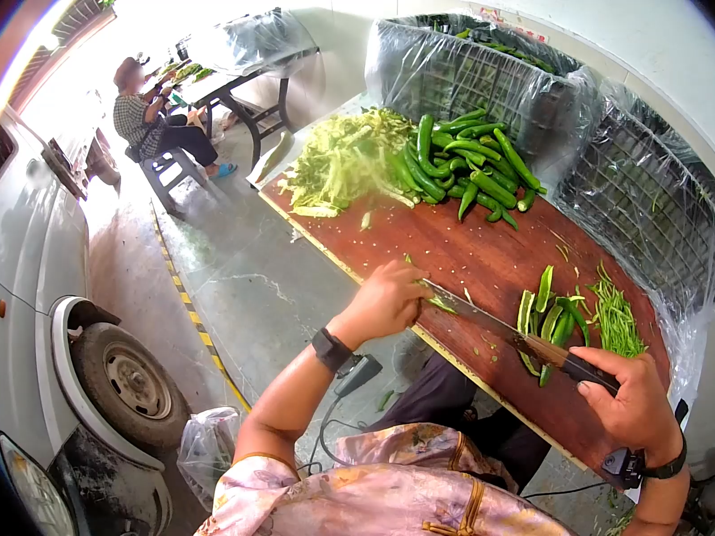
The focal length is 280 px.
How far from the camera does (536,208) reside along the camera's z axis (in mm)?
473

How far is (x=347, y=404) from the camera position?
100.3 cm

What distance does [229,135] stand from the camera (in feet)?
6.36

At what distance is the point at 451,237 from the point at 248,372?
3.276 ft

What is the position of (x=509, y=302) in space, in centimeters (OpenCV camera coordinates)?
(24.0, 5.3, 38.7)

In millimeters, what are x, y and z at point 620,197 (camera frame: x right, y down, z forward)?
(489, -146, 323)

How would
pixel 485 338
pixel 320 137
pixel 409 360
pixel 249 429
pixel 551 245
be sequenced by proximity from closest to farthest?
pixel 249 429
pixel 485 338
pixel 551 245
pixel 320 137
pixel 409 360

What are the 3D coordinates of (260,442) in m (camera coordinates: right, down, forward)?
(-0.124, 0.210, 0.272)

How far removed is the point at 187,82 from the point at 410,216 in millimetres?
1741

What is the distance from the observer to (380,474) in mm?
218

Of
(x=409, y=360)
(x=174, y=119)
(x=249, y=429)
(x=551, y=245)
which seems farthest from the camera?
(x=174, y=119)

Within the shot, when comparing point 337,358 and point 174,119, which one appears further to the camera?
point 174,119

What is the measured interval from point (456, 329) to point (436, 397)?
15.6 centimetres

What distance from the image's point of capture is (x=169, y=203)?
63.27 inches

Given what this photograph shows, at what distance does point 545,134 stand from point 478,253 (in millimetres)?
282

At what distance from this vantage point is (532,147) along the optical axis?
428 mm

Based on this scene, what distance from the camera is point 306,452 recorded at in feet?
2.90

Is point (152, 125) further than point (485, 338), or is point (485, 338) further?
point (152, 125)

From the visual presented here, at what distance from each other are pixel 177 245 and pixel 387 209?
1500 mm

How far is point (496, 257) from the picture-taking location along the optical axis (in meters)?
0.43

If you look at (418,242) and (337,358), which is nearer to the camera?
(337,358)

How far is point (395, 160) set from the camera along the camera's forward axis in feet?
1.68

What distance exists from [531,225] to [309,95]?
1526 mm
